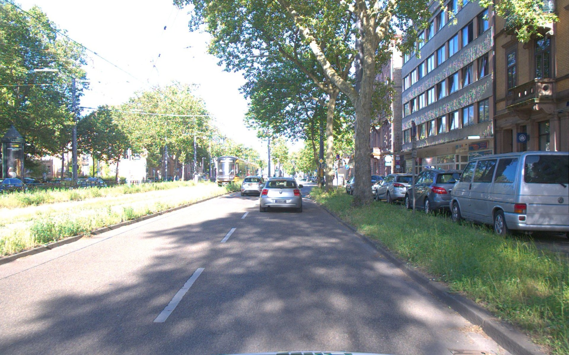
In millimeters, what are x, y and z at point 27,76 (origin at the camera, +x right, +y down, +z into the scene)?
(-19621, -7006, 35910)

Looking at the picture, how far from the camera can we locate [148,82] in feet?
78.8

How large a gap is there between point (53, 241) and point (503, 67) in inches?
1055

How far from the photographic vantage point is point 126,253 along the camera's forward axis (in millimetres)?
9342

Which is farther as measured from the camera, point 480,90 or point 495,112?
point 480,90

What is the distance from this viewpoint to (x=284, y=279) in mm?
7166

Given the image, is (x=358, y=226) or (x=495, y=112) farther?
(x=495, y=112)

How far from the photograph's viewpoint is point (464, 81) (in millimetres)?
35288

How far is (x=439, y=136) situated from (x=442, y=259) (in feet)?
115

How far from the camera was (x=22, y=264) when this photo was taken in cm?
822

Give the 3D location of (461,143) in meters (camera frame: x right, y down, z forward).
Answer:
(12.33, -2.12, 34.19)

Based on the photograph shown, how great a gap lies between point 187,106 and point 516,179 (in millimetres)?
55404

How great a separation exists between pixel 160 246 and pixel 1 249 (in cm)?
301

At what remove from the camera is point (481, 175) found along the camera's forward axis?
462 inches

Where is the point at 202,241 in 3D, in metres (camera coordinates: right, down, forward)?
(-2.04, 1.50, 11.28)

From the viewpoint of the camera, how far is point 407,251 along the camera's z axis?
8.60m

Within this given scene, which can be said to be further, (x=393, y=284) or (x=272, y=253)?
(x=272, y=253)

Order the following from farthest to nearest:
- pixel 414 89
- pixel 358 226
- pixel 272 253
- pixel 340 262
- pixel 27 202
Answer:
pixel 414 89 > pixel 27 202 > pixel 358 226 > pixel 272 253 > pixel 340 262

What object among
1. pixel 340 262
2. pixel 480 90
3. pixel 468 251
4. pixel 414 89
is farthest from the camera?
pixel 414 89

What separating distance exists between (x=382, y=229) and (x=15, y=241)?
25.2ft

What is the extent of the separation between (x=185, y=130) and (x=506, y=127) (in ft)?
138

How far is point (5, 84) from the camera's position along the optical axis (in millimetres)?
40716

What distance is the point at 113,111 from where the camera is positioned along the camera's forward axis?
67354 millimetres
